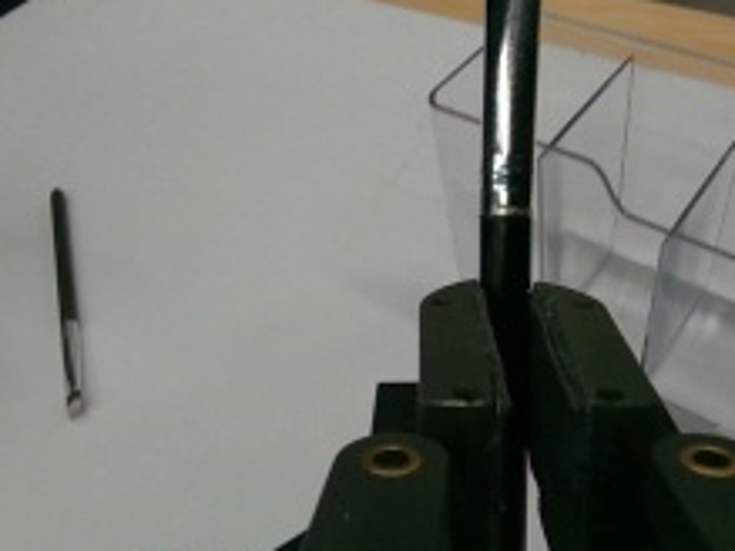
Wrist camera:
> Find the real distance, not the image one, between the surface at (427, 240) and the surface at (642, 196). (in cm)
10.4 cm
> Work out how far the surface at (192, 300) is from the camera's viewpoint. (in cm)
33.3 cm
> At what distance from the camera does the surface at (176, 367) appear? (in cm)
30.9 cm
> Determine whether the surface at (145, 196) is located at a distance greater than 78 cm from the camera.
nope
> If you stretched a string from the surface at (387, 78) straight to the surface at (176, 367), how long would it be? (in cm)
20.7 cm
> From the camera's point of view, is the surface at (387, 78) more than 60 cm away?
nope
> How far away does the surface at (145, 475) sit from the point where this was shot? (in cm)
27.8 cm
